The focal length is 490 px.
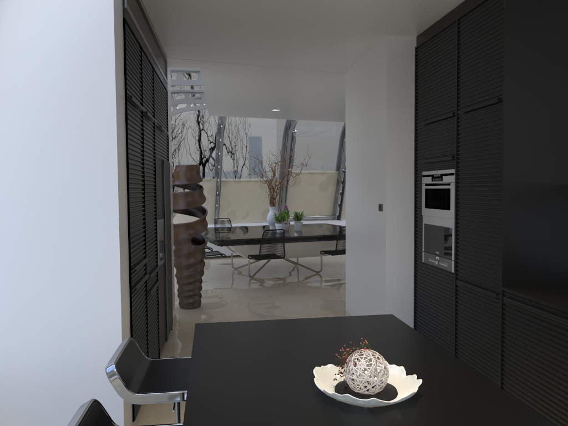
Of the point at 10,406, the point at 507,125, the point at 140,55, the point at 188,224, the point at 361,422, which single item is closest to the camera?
the point at 361,422

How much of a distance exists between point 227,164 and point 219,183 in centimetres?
51

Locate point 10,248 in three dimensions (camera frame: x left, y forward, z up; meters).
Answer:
(1.51, 2.71, -0.19)

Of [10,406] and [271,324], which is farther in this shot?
[10,406]

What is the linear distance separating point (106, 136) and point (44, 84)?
16.8 inches

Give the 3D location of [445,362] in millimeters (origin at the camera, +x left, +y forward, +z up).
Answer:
(-603, 1841, -559)

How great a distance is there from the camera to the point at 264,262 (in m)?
10.2

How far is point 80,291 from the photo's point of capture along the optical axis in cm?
277

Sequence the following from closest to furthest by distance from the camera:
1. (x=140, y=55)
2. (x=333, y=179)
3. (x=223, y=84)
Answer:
(x=140, y=55) < (x=223, y=84) < (x=333, y=179)

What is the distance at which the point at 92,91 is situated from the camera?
272 centimetres

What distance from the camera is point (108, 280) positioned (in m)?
2.78

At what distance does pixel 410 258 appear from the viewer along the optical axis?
4.62 meters

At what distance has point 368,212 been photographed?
511cm

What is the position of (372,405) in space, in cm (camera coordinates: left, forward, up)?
(-26, 144, -56)

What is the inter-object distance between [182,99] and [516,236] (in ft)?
22.1

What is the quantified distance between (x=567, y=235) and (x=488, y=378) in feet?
3.65

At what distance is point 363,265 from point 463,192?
6.08ft

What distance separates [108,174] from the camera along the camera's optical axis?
9.04 ft

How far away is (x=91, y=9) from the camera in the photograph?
2.70 m

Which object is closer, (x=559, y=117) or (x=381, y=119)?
(x=559, y=117)

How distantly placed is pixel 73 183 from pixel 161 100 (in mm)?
2246

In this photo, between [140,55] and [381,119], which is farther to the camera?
[381,119]

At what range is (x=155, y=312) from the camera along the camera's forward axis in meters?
4.11
